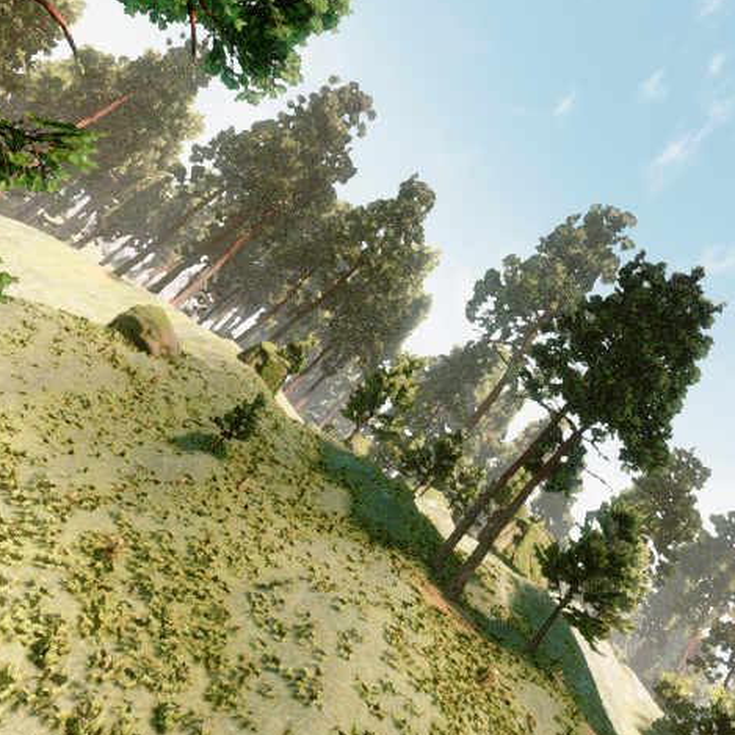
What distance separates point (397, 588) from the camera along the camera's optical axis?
71.7 ft

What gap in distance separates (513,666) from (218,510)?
14.2 metres

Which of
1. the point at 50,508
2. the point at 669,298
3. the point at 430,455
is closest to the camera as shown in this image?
the point at 50,508

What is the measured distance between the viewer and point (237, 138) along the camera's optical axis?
72.2 metres

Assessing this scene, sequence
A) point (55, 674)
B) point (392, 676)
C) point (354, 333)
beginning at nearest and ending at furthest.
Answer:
1. point (55, 674)
2. point (392, 676)
3. point (354, 333)

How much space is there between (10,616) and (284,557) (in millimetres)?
10327

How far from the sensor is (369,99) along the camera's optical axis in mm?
72080

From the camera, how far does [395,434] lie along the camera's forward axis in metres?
40.8

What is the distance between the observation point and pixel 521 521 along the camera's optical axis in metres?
41.8

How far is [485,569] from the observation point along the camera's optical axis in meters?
34.6

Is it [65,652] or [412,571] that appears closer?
[65,652]

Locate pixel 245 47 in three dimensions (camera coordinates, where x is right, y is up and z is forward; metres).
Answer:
(-1.65, 4.38, 6.60)

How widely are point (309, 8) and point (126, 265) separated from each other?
2992 inches

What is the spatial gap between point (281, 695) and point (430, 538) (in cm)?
2069

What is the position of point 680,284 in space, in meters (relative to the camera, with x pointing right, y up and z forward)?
(20.34, 5.41, 30.30)

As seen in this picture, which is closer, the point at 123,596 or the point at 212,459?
the point at 123,596

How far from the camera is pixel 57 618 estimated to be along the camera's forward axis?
13548 mm

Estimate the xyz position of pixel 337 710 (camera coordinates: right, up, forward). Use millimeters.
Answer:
(-668, -8899, 14324)

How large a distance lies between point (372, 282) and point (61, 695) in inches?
2241

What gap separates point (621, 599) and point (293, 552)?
1545cm

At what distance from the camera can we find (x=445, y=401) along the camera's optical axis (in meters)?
79.7

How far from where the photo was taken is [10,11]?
142 ft
